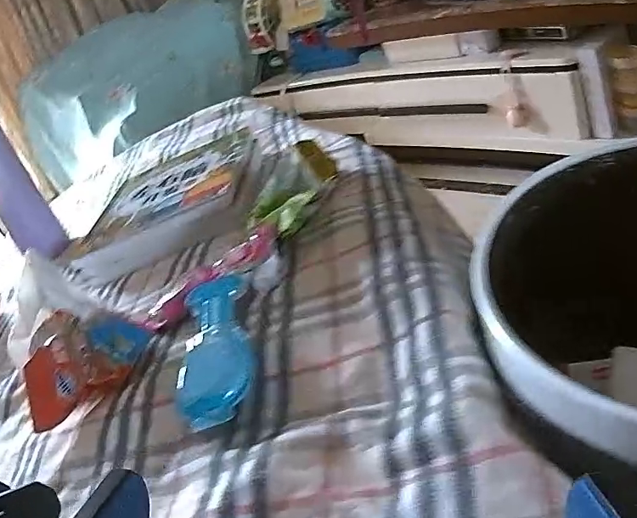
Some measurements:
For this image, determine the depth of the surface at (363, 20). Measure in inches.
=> Around 53.6 inches
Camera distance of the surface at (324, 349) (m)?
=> Around 0.245 meters
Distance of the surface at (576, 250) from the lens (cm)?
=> Around 25.6 centimeters
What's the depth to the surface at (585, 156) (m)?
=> Around 0.253 meters
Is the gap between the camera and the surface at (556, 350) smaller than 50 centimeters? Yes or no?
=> Yes
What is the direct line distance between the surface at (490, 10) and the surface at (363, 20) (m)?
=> Around 0.419 meters
